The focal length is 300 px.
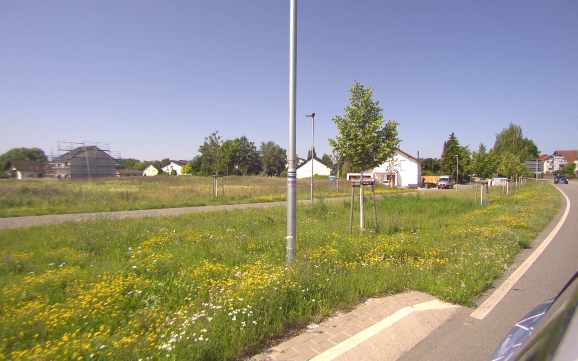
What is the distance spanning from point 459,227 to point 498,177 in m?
68.6

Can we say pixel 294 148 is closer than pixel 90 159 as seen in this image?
Yes

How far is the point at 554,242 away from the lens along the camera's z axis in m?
7.06

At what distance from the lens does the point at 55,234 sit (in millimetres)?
7169

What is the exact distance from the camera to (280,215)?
37.4 feet

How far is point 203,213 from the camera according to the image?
12.2 meters

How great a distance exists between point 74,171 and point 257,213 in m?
76.4

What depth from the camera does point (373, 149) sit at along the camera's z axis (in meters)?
8.92

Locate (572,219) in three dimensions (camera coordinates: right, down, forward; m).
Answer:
(10.26, 1.47, 10.66)

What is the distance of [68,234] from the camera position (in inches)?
282

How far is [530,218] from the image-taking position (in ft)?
33.1

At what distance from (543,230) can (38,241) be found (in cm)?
1294

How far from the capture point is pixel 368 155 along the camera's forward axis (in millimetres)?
9228

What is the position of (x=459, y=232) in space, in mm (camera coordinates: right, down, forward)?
(4629, 1425, 7933)

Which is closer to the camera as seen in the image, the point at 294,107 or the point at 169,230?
the point at 294,107

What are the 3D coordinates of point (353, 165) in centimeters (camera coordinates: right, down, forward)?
(216, -36, 938)

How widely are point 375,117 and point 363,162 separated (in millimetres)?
1342

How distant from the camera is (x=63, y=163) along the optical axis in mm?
69418

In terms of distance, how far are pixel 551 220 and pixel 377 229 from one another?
6714 mm

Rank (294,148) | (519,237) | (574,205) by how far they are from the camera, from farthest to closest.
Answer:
(574,205) > (519,237) > (294,148)

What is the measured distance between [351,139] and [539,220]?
21.2 feet

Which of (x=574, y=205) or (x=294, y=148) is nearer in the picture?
(x=294, y=148)

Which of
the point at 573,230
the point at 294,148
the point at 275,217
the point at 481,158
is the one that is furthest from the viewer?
the point at 481,158
